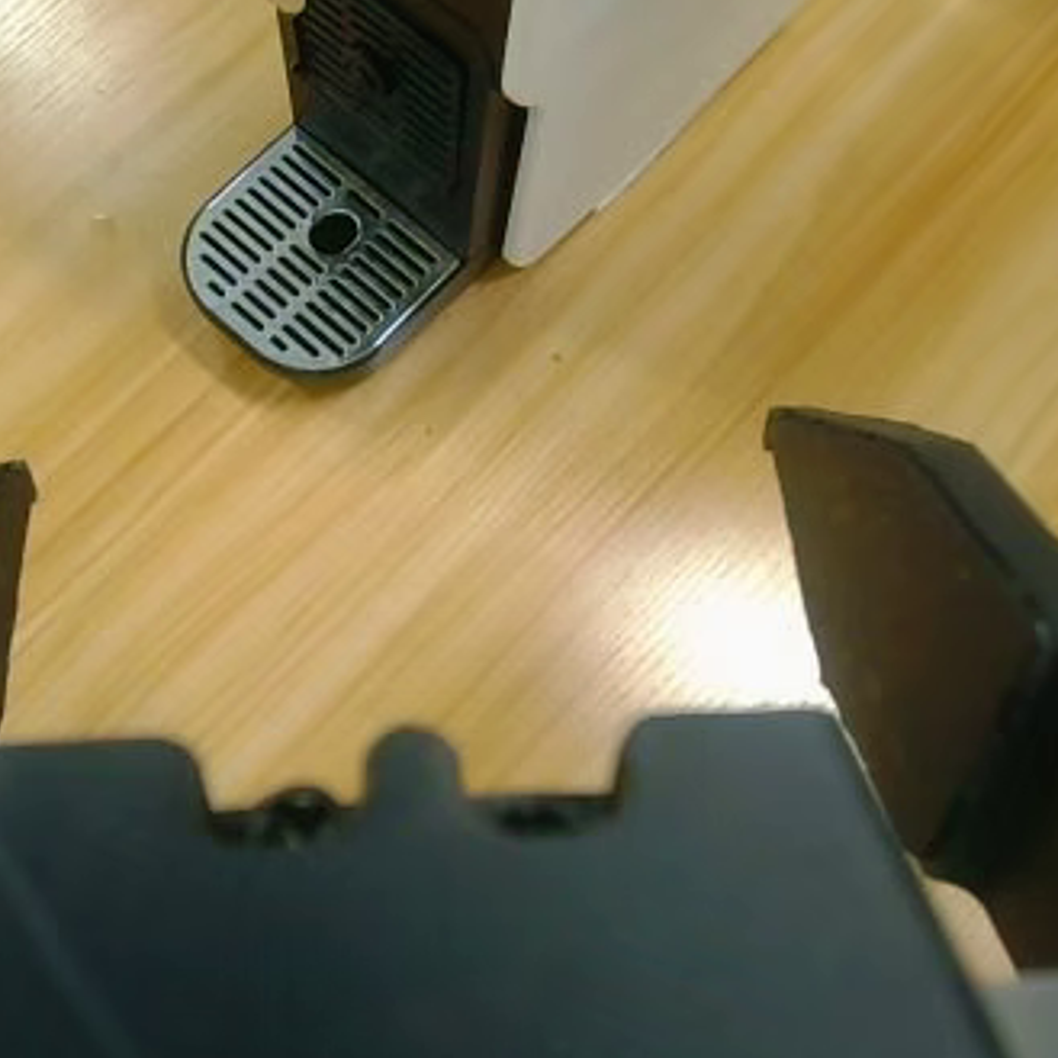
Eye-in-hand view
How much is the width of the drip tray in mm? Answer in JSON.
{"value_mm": 83}
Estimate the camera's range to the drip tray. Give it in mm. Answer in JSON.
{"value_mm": 336}
